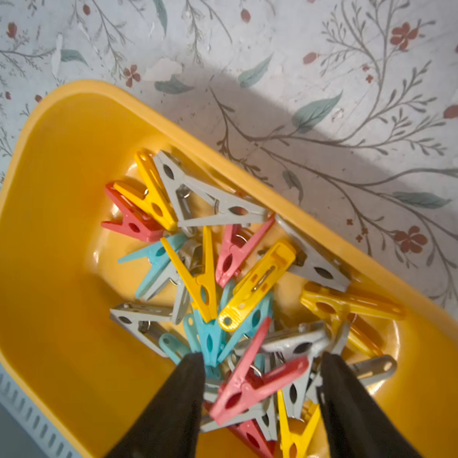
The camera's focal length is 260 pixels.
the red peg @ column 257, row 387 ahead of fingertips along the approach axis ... 24 mm
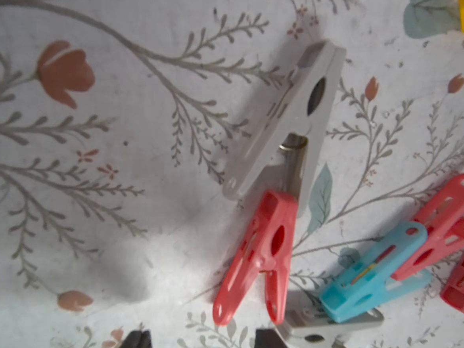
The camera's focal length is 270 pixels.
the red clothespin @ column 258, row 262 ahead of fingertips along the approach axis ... 15 mm
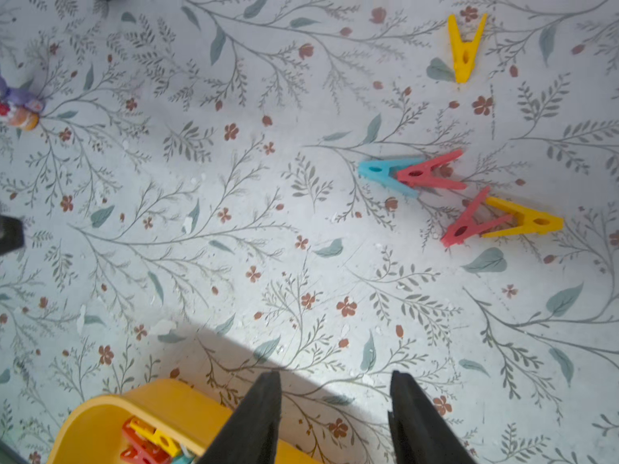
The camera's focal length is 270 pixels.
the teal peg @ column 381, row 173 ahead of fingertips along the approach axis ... 168 mm
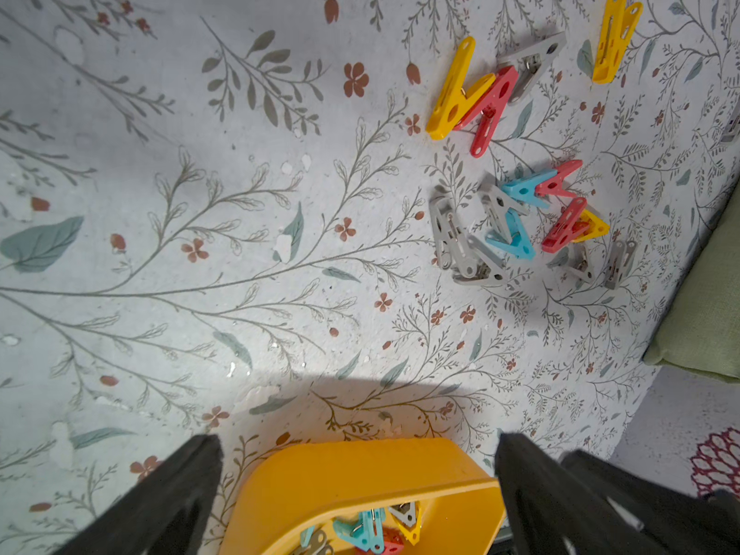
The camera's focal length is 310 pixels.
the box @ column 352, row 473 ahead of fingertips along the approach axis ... 71 mm
